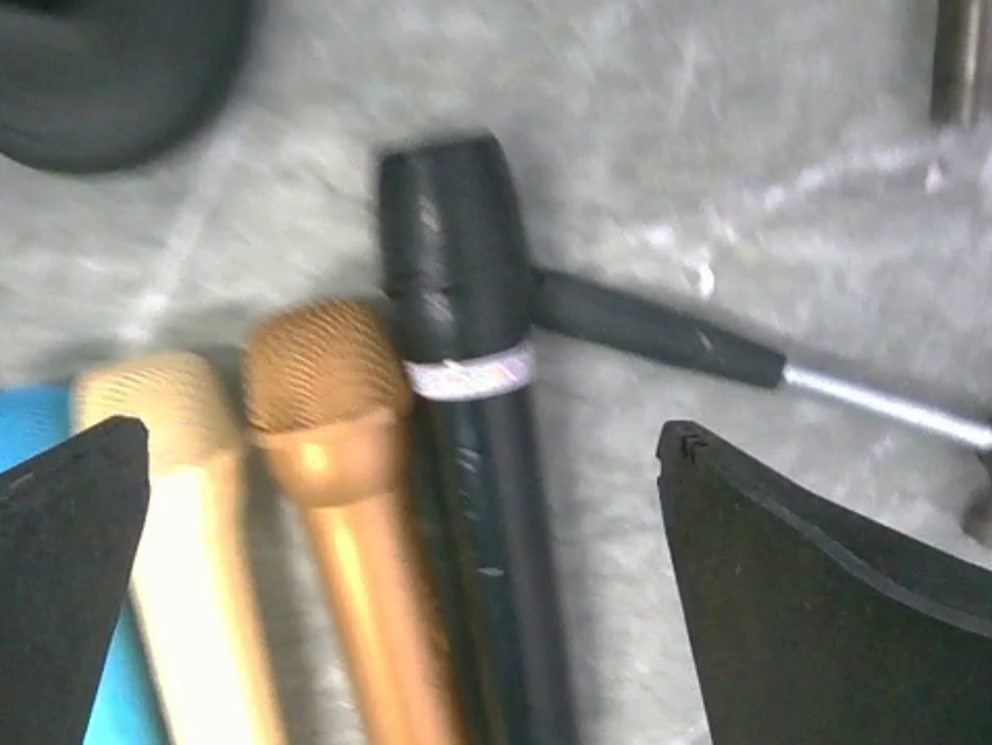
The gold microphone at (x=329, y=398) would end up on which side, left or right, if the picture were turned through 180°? Right
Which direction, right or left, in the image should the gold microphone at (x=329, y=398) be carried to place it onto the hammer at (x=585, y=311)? Right
